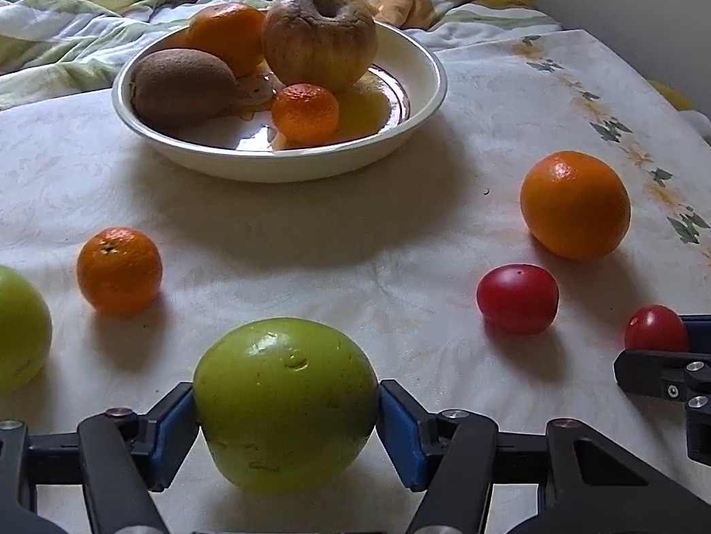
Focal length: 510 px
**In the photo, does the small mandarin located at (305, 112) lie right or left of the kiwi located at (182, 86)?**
Right.

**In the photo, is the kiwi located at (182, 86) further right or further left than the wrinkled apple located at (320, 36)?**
Left.

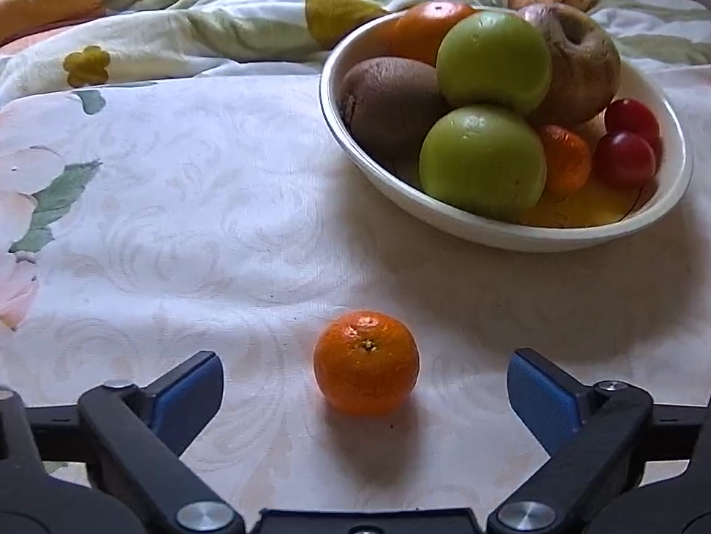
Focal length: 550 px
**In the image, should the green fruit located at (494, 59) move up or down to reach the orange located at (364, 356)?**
Down.

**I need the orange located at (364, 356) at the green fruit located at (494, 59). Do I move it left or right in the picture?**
Right.

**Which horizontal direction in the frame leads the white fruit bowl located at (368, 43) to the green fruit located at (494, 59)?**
Right.

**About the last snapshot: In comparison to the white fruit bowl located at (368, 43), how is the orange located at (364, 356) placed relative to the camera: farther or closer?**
Closer.

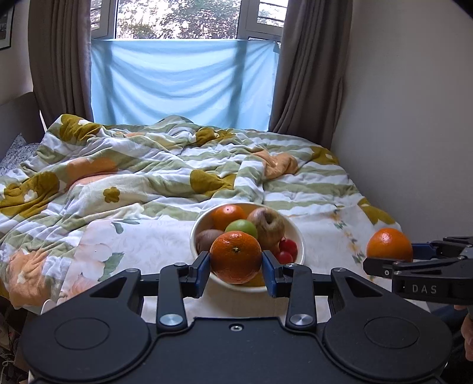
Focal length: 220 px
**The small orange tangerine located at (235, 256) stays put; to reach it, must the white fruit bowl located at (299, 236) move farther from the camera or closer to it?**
Closer.

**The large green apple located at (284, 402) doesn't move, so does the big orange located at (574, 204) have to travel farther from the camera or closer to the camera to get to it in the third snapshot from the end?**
Closer.

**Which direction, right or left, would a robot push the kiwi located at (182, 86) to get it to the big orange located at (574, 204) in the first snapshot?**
Right.

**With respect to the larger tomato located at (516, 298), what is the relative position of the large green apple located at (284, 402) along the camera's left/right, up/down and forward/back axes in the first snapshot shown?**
Left by 90 mm / down by 22 mm / back by 64 mm.

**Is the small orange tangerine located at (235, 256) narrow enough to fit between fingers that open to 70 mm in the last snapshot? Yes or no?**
Yes.

